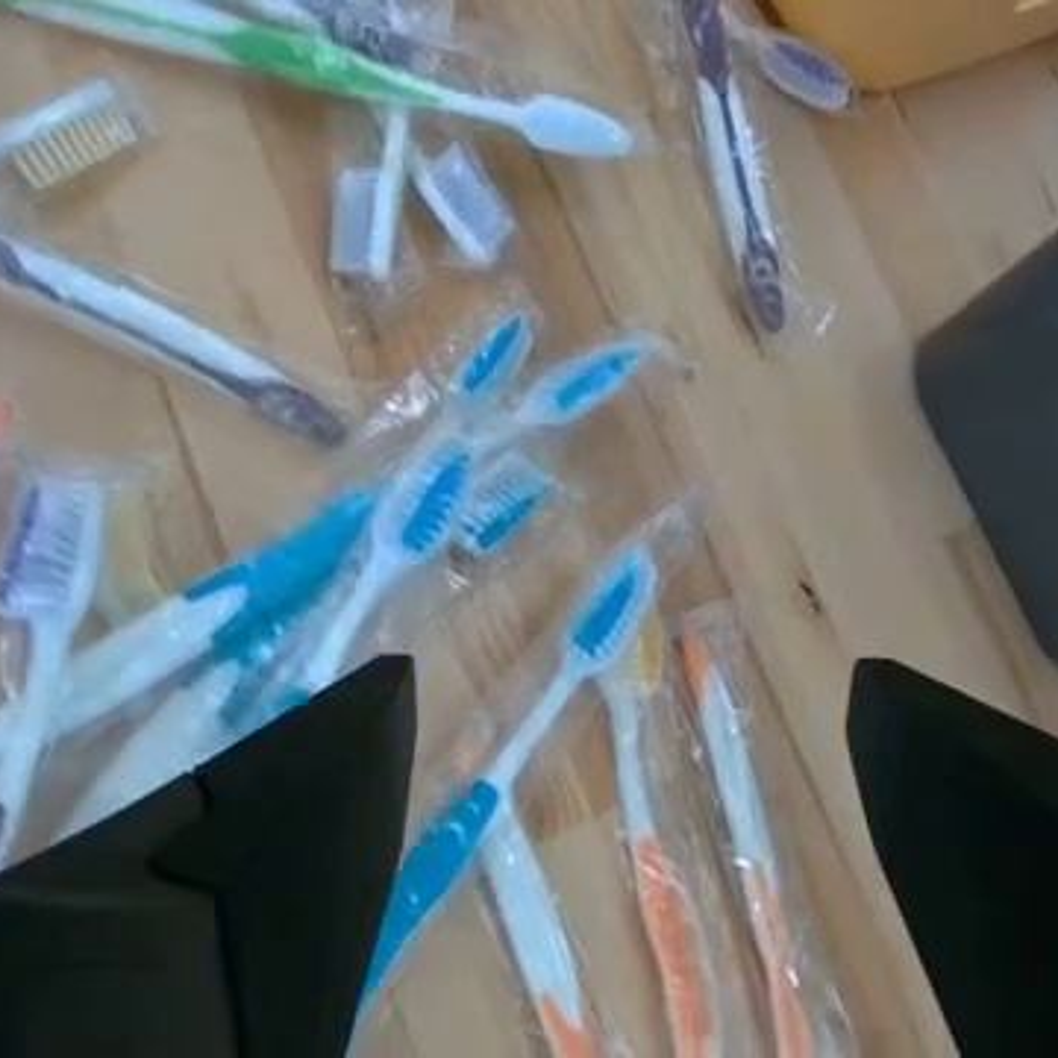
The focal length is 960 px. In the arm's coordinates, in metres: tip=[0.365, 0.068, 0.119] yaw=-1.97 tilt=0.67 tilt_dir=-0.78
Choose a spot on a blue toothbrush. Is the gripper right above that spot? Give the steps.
Blue toothbrush: pixel (606, 621)
Spot straight below the gripper: (432, 741)
Gap right in the image ≈ 0.036 m
Gap up in the image ≈ 0.027 m
Image right, in the arm's axes = (cos(yaw), sin(yaw)) = (cos(-1.97), sin(-1.97)) = (-0.389, -0.921)
Image up, in the arm's axes = (-sin(yaw), cos(yaw)) = (0.921, -0.389)
Move = gap right × image right + gap up × image up = 0.036 × (-0.389, -0.921) + 0.027 × (0.921, -0.389) = (0.011, -0.044) m
Goal = tip + move = (0.365, 0.068) + (0.011, -0.044) = (0.376, 0.024) m
Length of the move = √(0.011² + (-0.044)²) = 0.045 m
Lined up (within 0.02 m)? 0.045 ≥ 0.02, so no
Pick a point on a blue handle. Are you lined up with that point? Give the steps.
Blue handle: pixel (442, 853)
Spot straight below the gripper: (432, 741)
Gap right in the image ≈ 0.001 m
Gap up in the image ≈ -0.025 m
Image right, in the arm's axes = (cos(yaw), sin(yaw)) = (cos(-1.97), sin(-1.97)) = (-0.389, -0.921)
Image up, in the arm's axes = (-sin(yaw), cos(yaw)) = (0.921, -0.389)
Move = gap right × image right + gap up × image up = 0.001 × (-0.389, -0.921) + (-0.025) × (0.921, -0.389) = (-0.023, 0.009) m
Goal = tip + move = (0.365, 0.068) + (-0.023, 0.009) = (0.342, 0.077) m
Length of the move = √((-0.023)² + 0.009²) = 0.025 m
Lined up (within 0.02 m)? 0.025 ≥ 0.02, so no
